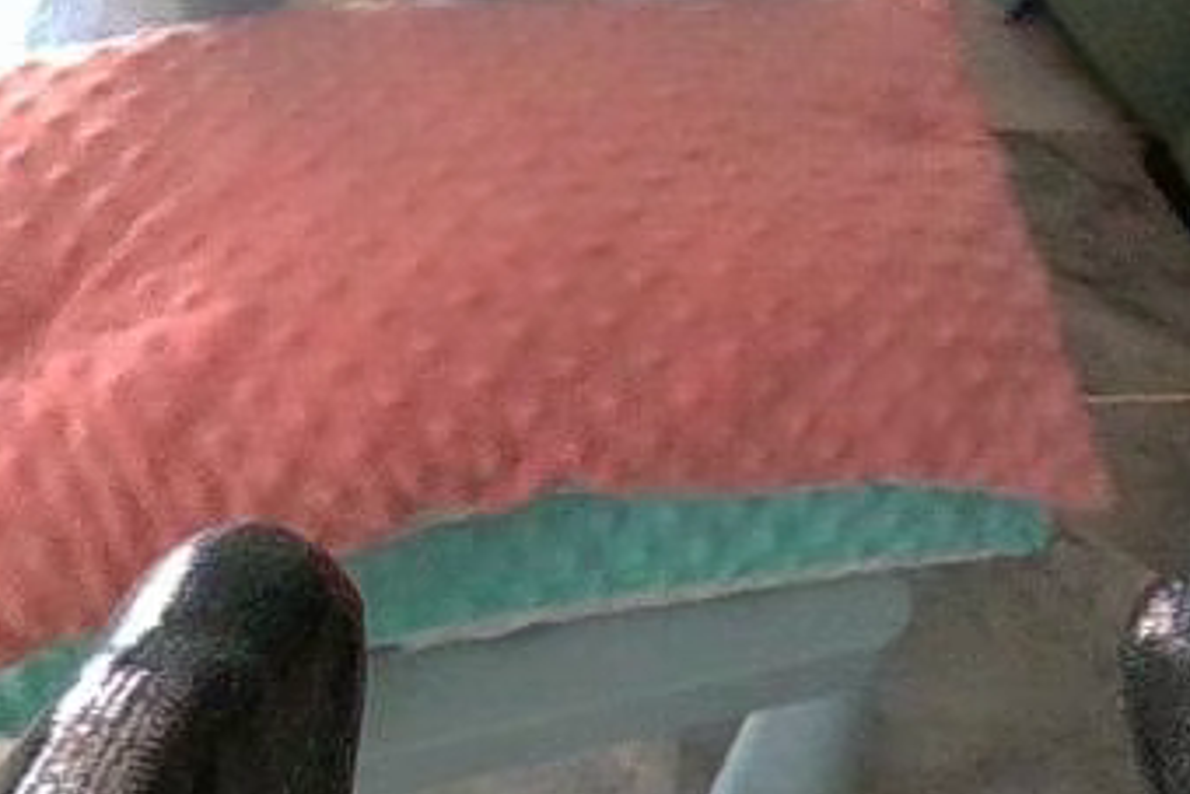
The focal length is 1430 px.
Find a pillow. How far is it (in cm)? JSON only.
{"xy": [484, 302], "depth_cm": 45.8}
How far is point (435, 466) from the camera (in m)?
0.458
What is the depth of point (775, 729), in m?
0.687
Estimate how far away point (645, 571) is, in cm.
54.9
